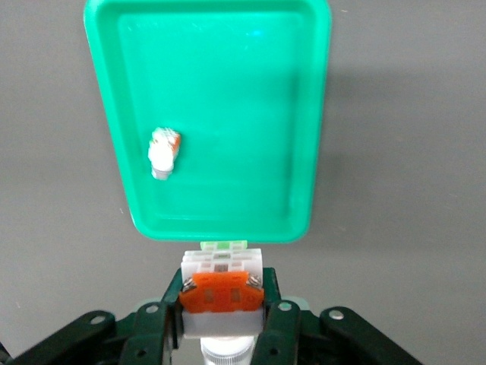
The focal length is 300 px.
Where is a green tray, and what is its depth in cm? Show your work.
Location: (226, 72)
Endpoints: (108, 121), (320, 121)
Apparent size = 320 - 108 = 212 px
Real size ≈ 26.7 cm
Distance = focal length × real size / apparent size = 300 × 26.7 / 212 = 37.8 cm
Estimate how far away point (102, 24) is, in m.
0.325
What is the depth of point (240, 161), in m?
0.420
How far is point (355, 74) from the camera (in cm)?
35.5
